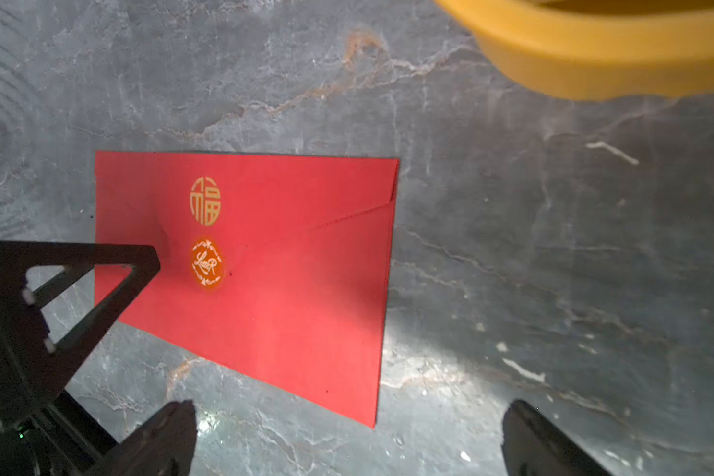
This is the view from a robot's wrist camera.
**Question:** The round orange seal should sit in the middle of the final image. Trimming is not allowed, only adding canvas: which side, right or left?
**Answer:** Left.

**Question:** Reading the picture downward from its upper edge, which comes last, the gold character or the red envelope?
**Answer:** The red envelope.

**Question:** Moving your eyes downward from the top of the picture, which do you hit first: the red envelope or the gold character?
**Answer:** The gold character.

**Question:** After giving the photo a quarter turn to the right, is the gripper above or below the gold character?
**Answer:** Below.

